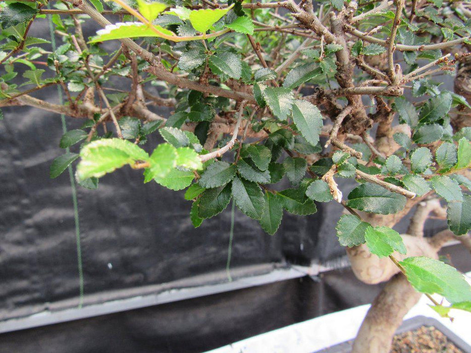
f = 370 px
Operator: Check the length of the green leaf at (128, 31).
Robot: roughly 2.9 cm
